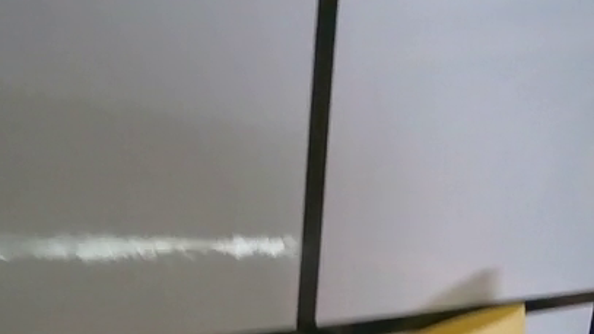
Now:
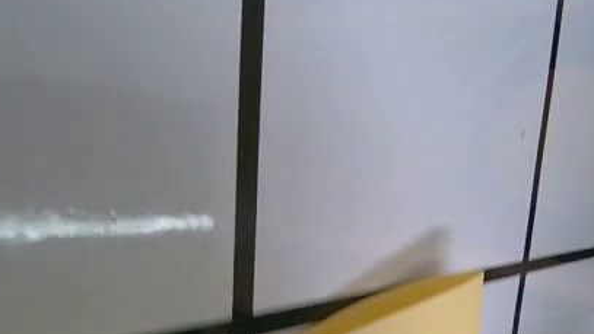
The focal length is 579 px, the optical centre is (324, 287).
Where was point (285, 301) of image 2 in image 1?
[348, 314]
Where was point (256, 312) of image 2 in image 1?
[319, 324]
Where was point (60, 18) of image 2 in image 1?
[149, 54]
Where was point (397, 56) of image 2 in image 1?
[465, 85]
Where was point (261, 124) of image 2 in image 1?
[329, 149]
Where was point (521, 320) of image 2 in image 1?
out of view
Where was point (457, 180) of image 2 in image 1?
[526, 207]
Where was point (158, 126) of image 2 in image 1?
[232, 150]
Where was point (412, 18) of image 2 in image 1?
[481, 48]
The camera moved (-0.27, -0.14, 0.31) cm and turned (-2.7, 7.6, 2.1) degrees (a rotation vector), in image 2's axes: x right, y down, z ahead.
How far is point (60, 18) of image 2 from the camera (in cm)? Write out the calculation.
In image 1: (149, 54)
Lens distortion: small
Without the rotation = (149, 54) rotated by (2.7, -7.6, -2.1) degrees = (47, 17)
Disparity in x = 47 − 60 = -13 px
Pixels from centre = 47 − 324 = -277 px
Depth = (focal length × move right − pixels from centre × move ahead) / disparity = (579 × (-0.27) − (-277) × 0.31) / (-13) = (-156.33 − (-85.87)) / (-13) = -70.46 / (-13) = 5.4 cm
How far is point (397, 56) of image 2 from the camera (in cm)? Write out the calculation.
In image 1: (465, 85)
Lens distortion: small
Without the rotation = (465, 85) rotated by (2.7, -7.6, -2.1) degrees = (380, 55)
Disparity in x = 380 − 397 = -17 px
Pixels from centre = 380 − 324 = 56 px
Depth = (focal length × move right − pixels from centre × move ahead) / disparity = (579 × (-0.27) − 56 × 0.31) / (-17) = (-156.33 − 17.36) / (-17) = -173.69 / (-17) = 10.2 cm
